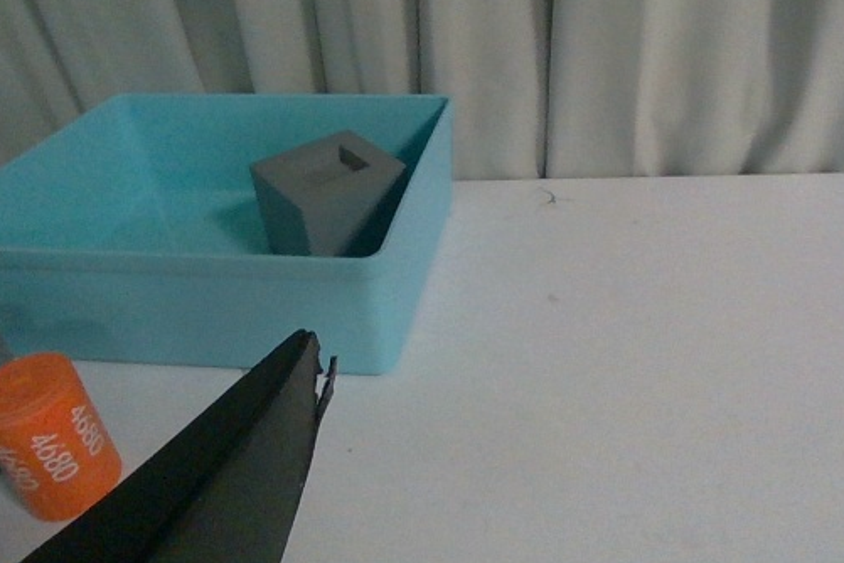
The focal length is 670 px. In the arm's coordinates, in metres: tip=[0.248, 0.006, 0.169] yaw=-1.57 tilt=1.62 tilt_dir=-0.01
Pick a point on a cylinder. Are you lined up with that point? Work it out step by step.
Cylinder: pixel (41, 435)
Spot straight below the gripper: below the picture
Gap right in the picture ≈ -0.248 m
Gap up in the picture ≈ 0.158 m
Picture right, in the arm's axes = (cos(yaw), sin(yaw)) = (cos(-1.57), sin(-1.57)) = (0.001, -1.000)
Picture up, in the arm's axes = (-sin(yaw), cos(yaw)) = (1.000, 0.001)
Move = gap right × picture right + gap up × picture up = -0.248 × (0.001, -1.000) + 0.158 × (1.000, 0.001) = (0.158, 0.248) m
Goal = tip + move = (0.248, 0.006) + (0.158, 0.248) = (0.406, 0.254) m
Distance to move = √(0.158² + 0.248²) = 0.294 m
Lined up (within 0.02 m)? 0.294 ≥ 0.02, so no
